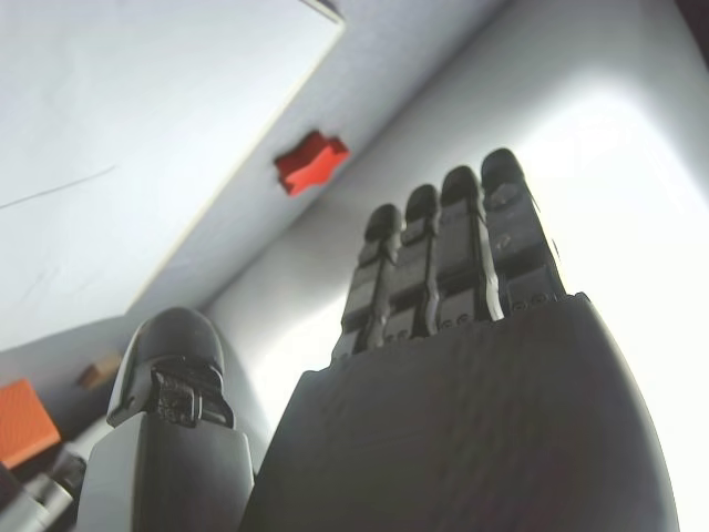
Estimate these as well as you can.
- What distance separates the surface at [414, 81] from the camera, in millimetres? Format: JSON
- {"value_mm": 295}
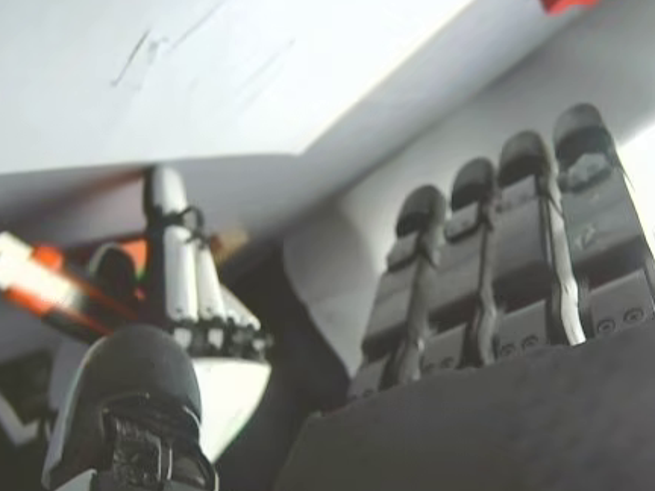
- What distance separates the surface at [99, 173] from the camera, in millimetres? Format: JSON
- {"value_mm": 281}
